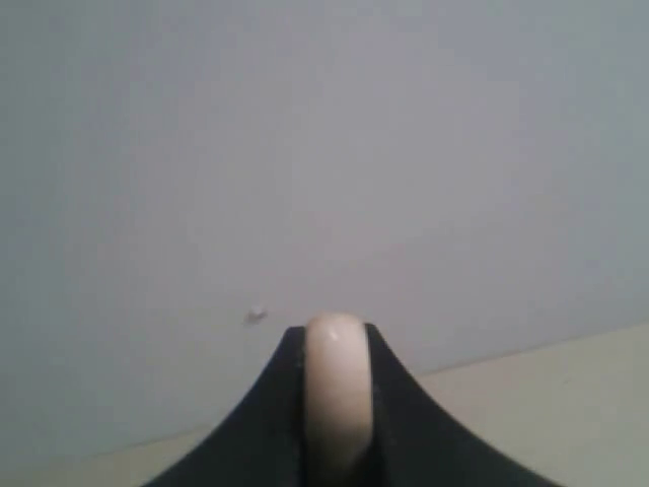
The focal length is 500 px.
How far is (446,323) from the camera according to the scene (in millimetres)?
521

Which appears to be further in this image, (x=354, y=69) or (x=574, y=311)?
(x=574, y=311)

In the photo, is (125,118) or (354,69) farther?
(125,118)

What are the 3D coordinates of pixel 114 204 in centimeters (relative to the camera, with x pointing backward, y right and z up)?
(-52.3, -21.7, 2.0)

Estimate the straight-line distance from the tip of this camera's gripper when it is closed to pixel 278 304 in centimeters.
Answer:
42.5

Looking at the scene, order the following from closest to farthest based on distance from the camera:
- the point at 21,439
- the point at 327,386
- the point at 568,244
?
the point at 327,386 → the point at 568,244 → the point at 21,439

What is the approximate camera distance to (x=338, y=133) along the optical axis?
469mm

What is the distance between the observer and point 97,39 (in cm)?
46.7

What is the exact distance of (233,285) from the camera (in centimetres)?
53.8

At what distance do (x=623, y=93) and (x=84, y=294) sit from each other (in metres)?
0.57

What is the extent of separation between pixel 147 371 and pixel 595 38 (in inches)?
22.44

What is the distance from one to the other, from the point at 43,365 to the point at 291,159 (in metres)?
0.41

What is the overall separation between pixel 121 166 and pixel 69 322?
8.12 inches

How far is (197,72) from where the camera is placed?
466 millimetres

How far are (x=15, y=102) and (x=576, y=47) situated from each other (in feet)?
1.71

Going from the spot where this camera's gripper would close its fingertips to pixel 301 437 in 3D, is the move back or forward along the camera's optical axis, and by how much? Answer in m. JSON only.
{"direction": "back", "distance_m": 0.033}

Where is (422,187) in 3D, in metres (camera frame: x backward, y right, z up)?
(-0.477, 0.095, 0.035)

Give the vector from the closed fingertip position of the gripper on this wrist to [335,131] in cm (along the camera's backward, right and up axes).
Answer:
(-34.9, 1.2, 11.9)

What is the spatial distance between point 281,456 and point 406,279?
17.69 inches

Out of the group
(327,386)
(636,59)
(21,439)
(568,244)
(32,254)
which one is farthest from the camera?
(21,439)

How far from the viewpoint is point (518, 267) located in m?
0.49

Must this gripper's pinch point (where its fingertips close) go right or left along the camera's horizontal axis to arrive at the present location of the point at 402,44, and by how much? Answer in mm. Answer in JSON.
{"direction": "right", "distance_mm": 69}

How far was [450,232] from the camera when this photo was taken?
1.601ft

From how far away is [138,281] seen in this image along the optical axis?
1.809ft

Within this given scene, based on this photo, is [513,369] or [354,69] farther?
[513,369]

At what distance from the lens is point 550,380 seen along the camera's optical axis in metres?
0.46

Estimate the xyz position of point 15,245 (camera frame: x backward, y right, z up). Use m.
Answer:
(-0.554, -0.337, -0.023)
